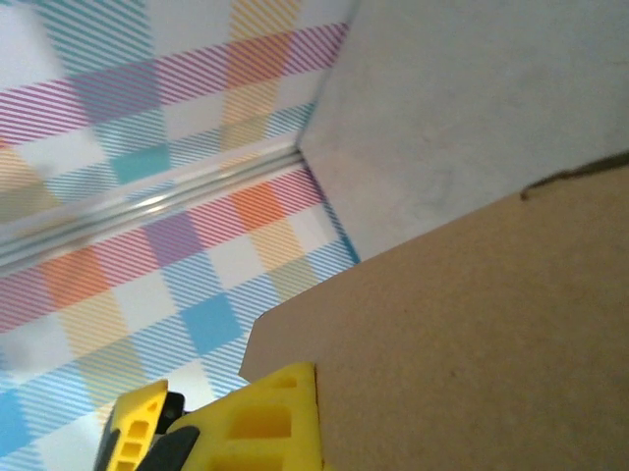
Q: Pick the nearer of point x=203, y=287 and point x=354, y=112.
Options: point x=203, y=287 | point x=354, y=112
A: point x=354, y=112
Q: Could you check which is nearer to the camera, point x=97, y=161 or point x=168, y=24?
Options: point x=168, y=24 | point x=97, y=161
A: point x=168, y=24
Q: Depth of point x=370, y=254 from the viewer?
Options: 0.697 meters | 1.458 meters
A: 0.697 meters
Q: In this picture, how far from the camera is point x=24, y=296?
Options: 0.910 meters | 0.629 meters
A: 0.629 meters
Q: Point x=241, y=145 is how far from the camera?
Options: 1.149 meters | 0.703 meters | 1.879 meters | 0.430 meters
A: 0.703 meters
